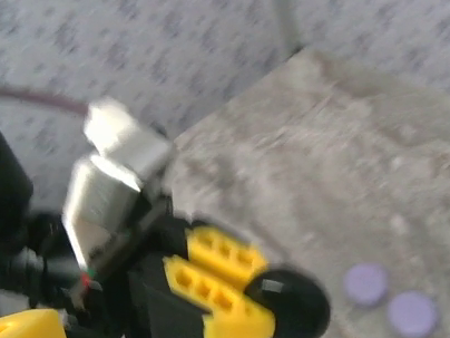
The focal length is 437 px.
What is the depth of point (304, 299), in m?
0.226
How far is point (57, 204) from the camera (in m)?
0.779
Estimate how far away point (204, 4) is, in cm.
81.4
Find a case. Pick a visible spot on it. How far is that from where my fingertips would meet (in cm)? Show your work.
Where the fingertips would meet: at (278, 326), depth ≈ 9.3 cm
Case: at (288, 306), depth ≈ 22.6 cm
Forward = object depth − fingertip depth = 22.6 − 9.3 = 13.3 cm
Right of the fingertips ≈ 0.7 cm
Down from the fingertips ≈ 4.0 cm
Total distance = √(forward² + right² + down²) = √(13.3² + 0.7² + 4.0²) = 13.9 cm
